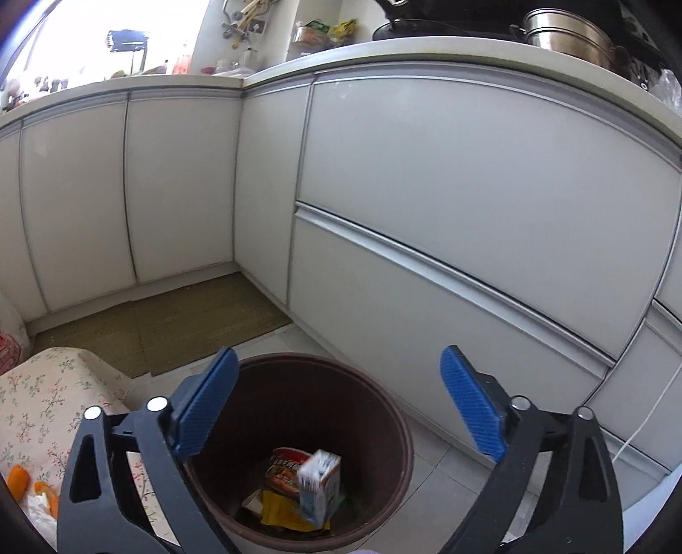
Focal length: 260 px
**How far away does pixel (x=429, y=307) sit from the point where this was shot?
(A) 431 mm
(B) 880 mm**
(A)

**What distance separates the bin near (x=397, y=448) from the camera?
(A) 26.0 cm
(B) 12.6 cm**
(A)

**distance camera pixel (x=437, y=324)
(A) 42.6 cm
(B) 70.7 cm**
(A)

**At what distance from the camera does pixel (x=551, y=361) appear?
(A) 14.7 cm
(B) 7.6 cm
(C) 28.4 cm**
(C)

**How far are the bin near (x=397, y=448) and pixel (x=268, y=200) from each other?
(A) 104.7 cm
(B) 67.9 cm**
(B)

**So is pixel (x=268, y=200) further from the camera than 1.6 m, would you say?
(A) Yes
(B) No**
(B)

